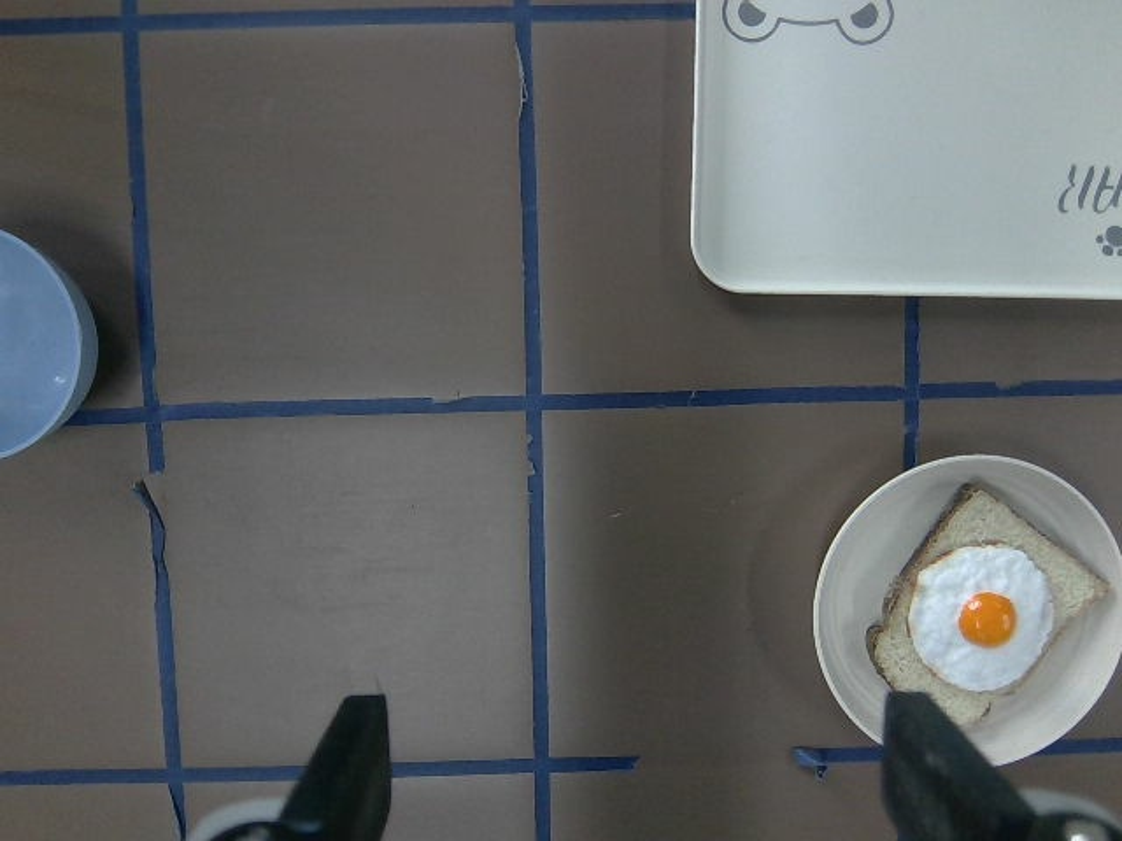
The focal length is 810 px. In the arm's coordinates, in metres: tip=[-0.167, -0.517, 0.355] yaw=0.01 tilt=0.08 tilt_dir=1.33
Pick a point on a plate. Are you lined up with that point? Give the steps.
Plate: pixel (882, 533)
Where the gripper would land: (578, 496)
Offset right in the image ≈ 0.193 m
Offset up in the image ≈ -0.027 m
Image right, in the arm's axes = (cos(yaw), sin(yaw)) = (cos(0.01), sin(0.01)) = (1.000, 0.010)
Image up, in the arm's axes = (-sin(yaw), cos(yaw)) = (-0.010, 1.000)
Move = offset right × image right + offset up × image up = 0.193 × (1.000, 0.010) + (-0.027) × (-0.010, 1.000) = (0.193, -0.025) m
Target = tip + move = (-0.167, -0.517) + (0.193, -0.025) = (0.026, -0.542) m
Length of the move = √(0.193² + (-0.025)²) = 0.195 m
Lined up (within 0.02 m)? 0.195 ≥ 0.02, so no
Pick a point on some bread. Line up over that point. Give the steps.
Bread: pixel (975, 517)
Where the gripper would land: (578, 496)
Offset right in the image ≈ 0.245 m
Offset up in the image ≈ -0.015 m
Image right, in the arm's axes = (cos(yaw), sin(yaw)) = (cos(0.01), sin(0.01)) = (1.000, 0.010)
Image up, in the arm's axes = (-sin(yaw), cos(yaw)) = (-0.010, 1.000)
Move = offset right × image right + offset up × image up = 0.245 × (1.000, 0.010) + (-0.015) × (-0.010, 1.000) = (0.245, -0.013) m
Target = tip + move = (-0.167, -0.517) + (0.245, -0.013) = (0.078, -0.530) m
Length of the move = √(0.245² + (-0.013)²) = 0.245 m
Lined up already (within 0.02 m)? 0.245 ≥ 0.02, so no
